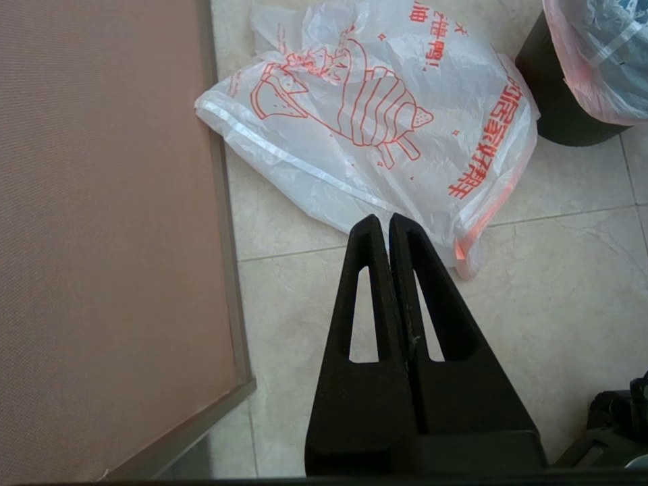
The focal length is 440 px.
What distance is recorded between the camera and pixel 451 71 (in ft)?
1.811

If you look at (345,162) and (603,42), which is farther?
(345,162)

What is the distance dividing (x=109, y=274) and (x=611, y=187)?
0.691m

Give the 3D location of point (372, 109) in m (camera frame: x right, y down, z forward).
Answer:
(0.068, -0.186, 0.613)

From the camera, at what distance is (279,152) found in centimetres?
60.2

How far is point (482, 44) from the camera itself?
553mm

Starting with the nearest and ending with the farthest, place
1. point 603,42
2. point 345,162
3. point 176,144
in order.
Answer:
point 603,42
point 176,144
point 345,162

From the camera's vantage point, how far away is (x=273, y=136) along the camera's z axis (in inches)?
23.57

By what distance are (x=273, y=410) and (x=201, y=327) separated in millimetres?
211

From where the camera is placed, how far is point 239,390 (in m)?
0.579

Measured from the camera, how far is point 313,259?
67.4cm

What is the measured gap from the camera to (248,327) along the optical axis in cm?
66.6

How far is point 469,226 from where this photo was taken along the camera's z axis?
51.6 cm

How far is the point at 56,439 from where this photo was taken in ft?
0.955

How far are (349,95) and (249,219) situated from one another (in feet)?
0.784

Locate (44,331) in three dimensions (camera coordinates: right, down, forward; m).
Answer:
(-0.181, 0.057, 0.297)

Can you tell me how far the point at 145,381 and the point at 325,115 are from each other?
42.1 centimetres

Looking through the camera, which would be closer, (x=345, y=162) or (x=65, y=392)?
(x=65, y=392)

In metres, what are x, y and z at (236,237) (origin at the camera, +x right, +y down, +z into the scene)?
(-0.133, -0.008, 0.688)

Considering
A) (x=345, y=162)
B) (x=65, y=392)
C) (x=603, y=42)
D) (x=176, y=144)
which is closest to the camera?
(x=65, y=392)

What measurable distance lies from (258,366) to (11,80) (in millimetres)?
471

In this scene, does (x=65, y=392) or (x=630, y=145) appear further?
(x=630, y=145)

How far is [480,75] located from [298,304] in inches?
15.77
